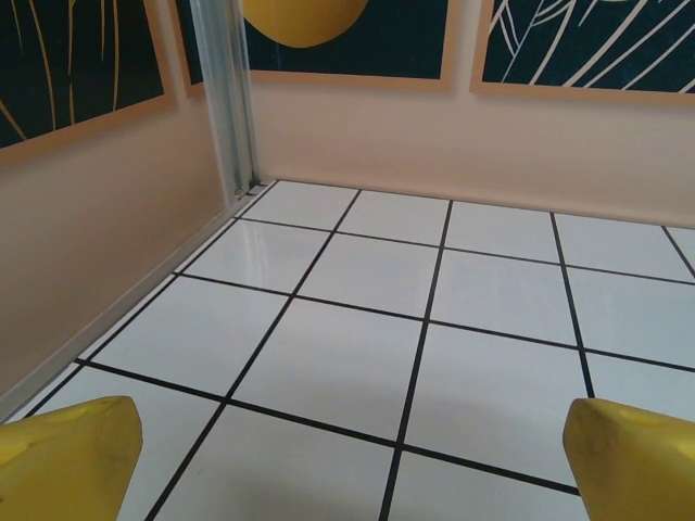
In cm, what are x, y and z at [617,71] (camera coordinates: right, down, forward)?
(25.2, -17.8, 39.4)

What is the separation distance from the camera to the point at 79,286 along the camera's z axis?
13.35 inches

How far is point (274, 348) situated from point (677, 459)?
0.23 meters

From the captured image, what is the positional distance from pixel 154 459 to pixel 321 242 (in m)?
0.22

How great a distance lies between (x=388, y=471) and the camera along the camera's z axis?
0.681 ft

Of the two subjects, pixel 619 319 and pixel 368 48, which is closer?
pixel 619 319

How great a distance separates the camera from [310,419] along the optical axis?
0.764 ft

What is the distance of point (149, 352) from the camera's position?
0.904 ft

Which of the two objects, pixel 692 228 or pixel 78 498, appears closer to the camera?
pixel 78 498

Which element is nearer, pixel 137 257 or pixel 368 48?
pixel 137 257

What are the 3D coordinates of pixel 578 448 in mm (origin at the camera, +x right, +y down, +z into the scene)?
(49, 39, 89)

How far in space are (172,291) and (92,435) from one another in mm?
266

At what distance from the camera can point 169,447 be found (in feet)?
0.72

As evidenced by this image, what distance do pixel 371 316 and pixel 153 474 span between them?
0.530ft

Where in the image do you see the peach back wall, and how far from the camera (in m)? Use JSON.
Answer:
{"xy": [434, 130], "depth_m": 0.472}

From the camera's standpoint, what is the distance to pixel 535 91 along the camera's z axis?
42.2 cm

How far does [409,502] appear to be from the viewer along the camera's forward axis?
0.20m

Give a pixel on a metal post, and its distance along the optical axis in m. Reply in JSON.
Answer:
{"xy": [223, 98], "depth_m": 0.490}

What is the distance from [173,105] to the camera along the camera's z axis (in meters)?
0.43
